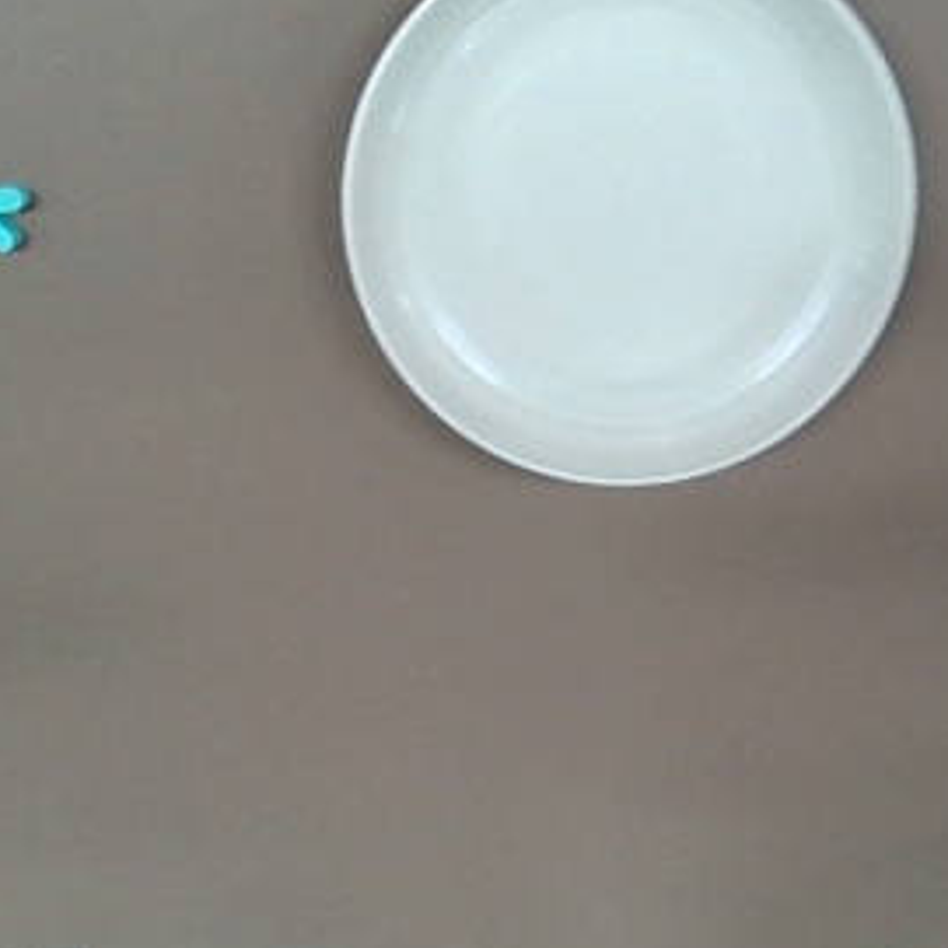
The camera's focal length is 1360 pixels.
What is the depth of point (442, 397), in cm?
49.8
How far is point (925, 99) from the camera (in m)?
0.48
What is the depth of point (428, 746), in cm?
57.0
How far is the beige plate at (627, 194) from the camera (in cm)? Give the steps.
True size ≈ 20.1 cm
Edges: (341, 199), (918, 199)
Size in the image = 918 - 341 = 577 px
Depth = focal length * true size / size in the image = 1360 * 20.1 / 577 = 47.4 cm
